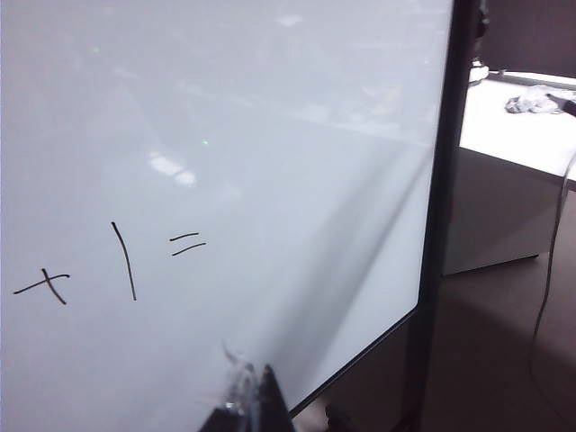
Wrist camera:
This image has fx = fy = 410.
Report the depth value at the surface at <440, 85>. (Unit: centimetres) 49.6
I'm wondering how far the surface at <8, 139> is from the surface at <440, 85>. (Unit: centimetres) 44.4
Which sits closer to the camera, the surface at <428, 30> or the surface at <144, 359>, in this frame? surface at <144, 359>
